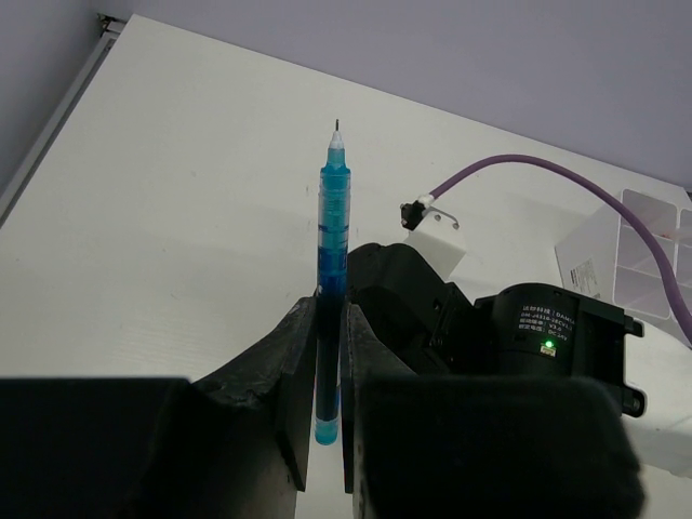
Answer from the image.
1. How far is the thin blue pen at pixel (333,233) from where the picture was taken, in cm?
I'd say 12.1 cm.
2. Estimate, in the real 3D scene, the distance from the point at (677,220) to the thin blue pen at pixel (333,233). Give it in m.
Around 0.640 m, point to point.
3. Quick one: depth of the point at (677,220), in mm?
About 570 mm from the camera.
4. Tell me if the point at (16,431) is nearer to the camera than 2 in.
yes
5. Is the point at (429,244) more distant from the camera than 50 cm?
no
